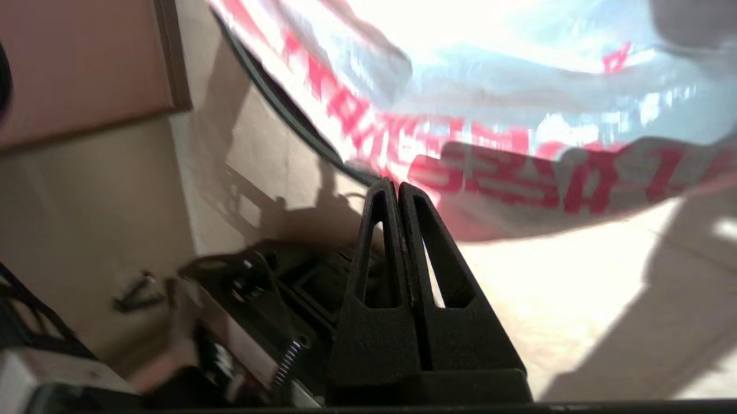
Q1. Work out how far pixel (273, 130) is from the camera's viewpoint. Answer in a sentence.
A1. Measured from the camera, pixel (273, 130) is 667 mm away.

Q2. Find the depth of pixel (97, 56). Answer in a sentence.
A2. Measured from the camera, pixel (97, 56) is 628 mm away.

Q3. Is pixel (716, 370) or pixel (301, 195) the nearer one? Answer in a sentence.
A3. Depth-wise, of pixel (716, 370) and pixel (301, 195), the nearer is pixel (716, 370).

Q4. Any idea how far pixel (673, 340) is from pixel (97, 56)? Answer in a sentence.
A4. The Euclidean distance from pixel (673, 340) to pixel (97, 56) measures 913 mm.

Q5. Estimate the distance between the camera and pixel (308, 342). Answer in a sentence.
A5. From where the picture was taken, pixel (308, 342) is about 420 mm away.

Q6. Distance of pixel (306, 339) from the lens? Answer in a sentence.
A6. The distance from the camera to pixel (306, 339) comes out to 424 mm.

